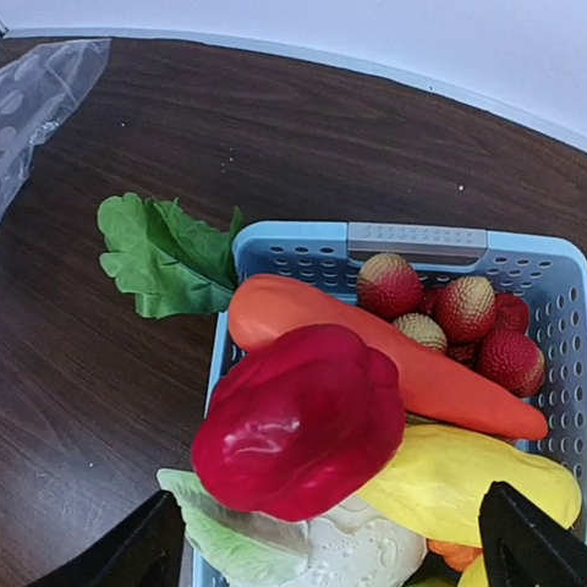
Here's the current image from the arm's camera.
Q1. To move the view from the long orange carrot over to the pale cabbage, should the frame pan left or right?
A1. Left

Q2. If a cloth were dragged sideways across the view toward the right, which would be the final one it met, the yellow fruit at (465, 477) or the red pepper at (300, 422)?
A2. The yellow fruit

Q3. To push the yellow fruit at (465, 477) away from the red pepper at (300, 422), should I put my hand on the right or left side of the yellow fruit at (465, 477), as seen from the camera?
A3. Left

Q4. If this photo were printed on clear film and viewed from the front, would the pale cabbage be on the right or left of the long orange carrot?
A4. Left

